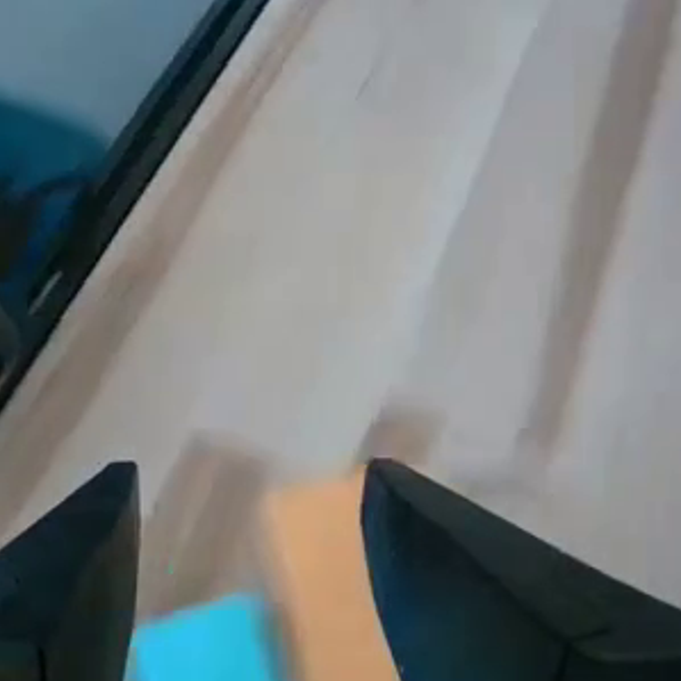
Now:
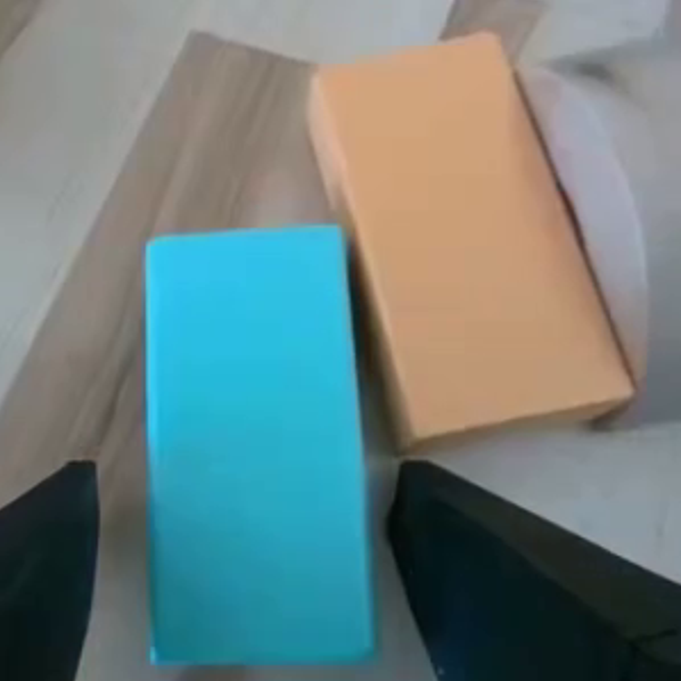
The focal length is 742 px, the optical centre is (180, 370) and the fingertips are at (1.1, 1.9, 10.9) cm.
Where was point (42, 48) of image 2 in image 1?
[89, 439]
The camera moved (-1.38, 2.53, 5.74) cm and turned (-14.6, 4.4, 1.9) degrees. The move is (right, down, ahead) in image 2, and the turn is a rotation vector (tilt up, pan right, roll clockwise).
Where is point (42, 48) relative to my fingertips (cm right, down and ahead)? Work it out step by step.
Same point in image 1: (89, 439)
Lens distortion: small
Corrected for the turn = (89, 439) rotated by (14.6, -4.4, -1.9) degrees = (28, 252)
Parallax in y = 252 - 48 = 204 px
Pixels from centre = 252 - 370 = -118 px
Depth = (focal length · move down - pixels from centre · move ahead) / parallax = (742 · 2.53 - (-118) · 5.74) / 204 = (1877.26 - (-677.32)) / 204 = 2554.58 / 204 = 12.5 cm
Right of the camera = (x - centre x) · depth / focal length = (42 - 180) · 12.5 / 742 = -2.3 cm
Down from the camera = (y - centre y) · depth / focal length = (48 - 370) · 12.5 / 742 = -5.4 cm
Offset = (right, down, depth) - fingertips = (-2.3, -5.4, 12.5) - (1.1, 1.9, 10.9) = (-3.4, -7.3, 1.6) cm
Between the fingers? no
